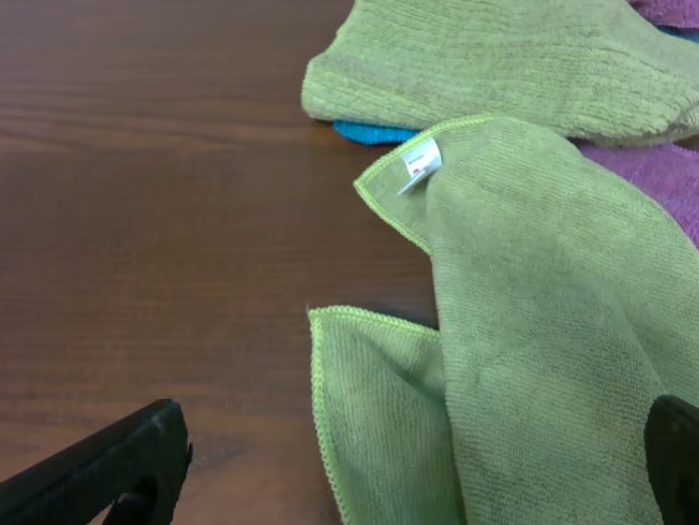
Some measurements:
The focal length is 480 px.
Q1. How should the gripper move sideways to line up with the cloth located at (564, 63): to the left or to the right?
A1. right

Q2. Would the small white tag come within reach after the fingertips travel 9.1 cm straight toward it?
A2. no

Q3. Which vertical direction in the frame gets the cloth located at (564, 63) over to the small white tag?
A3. down

